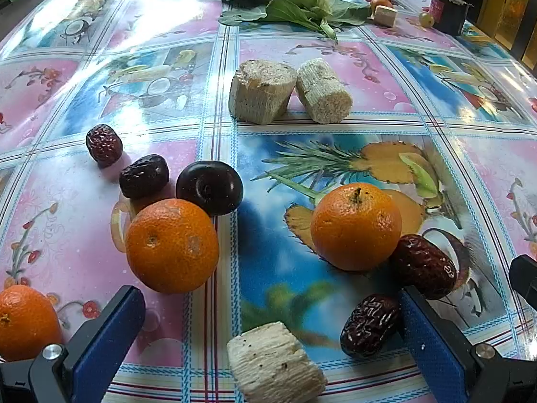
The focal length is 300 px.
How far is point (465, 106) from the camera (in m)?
0.201
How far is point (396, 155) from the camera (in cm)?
16.4
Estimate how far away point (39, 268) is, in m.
0.117
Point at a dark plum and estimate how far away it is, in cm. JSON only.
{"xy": [209, 184], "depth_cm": 12.1}
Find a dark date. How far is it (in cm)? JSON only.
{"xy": [374, 318], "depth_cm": 9.4}
